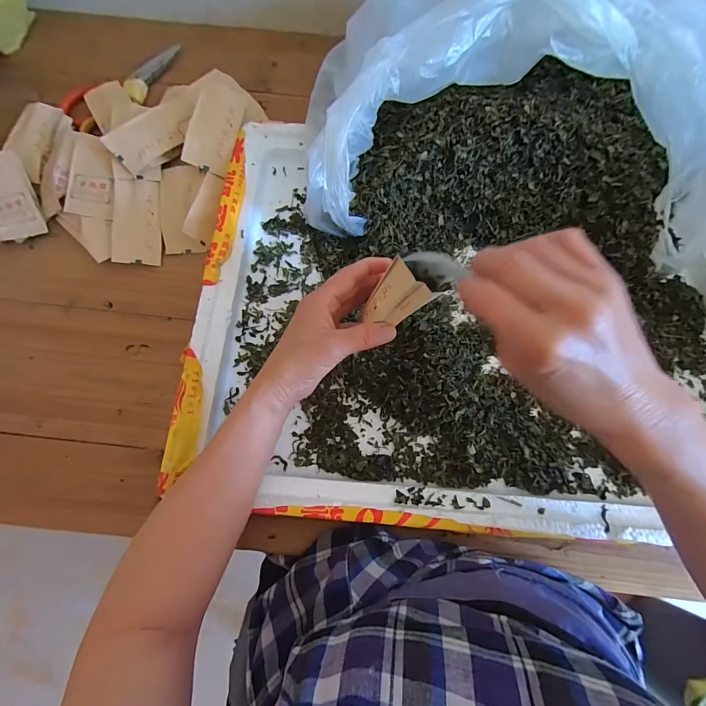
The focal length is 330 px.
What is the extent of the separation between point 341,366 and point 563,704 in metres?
0.277

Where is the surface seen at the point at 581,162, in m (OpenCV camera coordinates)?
(0.252, -0.210, 0.363)

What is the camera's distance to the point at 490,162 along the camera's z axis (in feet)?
1.192

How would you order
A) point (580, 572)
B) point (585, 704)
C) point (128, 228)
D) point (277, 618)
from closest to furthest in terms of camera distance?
1. point (585, 704)
2. point (277, 618)
3. point (580, 572)
4. point (128, 228)

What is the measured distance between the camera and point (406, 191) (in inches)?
14.67

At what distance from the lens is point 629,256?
0.365 m

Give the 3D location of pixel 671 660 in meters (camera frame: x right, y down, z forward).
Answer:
(0.601, 0.580, 0.623)

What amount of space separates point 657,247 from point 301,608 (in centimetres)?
51.5

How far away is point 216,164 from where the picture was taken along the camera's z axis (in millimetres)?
405

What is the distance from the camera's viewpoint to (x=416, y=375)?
33.2cm

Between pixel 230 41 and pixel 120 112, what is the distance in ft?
0.839

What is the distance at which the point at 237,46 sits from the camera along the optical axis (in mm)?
534

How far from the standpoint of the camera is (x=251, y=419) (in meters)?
0.265

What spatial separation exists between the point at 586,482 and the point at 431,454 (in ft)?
0.512

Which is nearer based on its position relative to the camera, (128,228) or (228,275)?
(228,275)

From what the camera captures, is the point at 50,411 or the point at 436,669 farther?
the point at 50,411

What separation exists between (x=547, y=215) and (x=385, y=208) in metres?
0.190

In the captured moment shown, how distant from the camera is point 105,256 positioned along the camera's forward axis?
1.305 feet

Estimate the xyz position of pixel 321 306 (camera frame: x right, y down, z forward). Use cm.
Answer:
(-2.7, -3.9, 27.5)

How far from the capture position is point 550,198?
376 millimetres

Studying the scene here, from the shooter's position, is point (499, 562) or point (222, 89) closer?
point (499, 562)

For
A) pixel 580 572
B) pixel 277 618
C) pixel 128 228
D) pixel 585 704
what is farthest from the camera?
pixel 128 228

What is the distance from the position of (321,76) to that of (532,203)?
0.930ft
